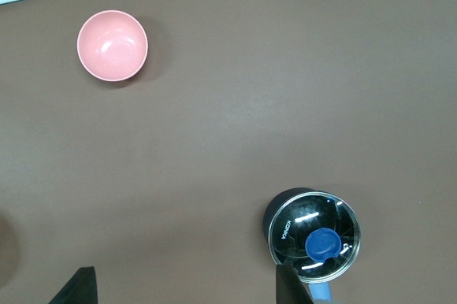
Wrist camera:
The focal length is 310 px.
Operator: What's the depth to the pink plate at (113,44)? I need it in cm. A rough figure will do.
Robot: Roughly 63 centimetres from the viewpoint.
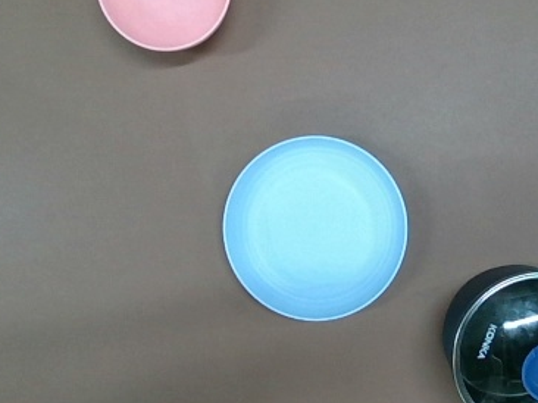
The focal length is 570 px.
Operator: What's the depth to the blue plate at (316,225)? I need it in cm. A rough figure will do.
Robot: Roughly 63 centimetres from the viewpoint.
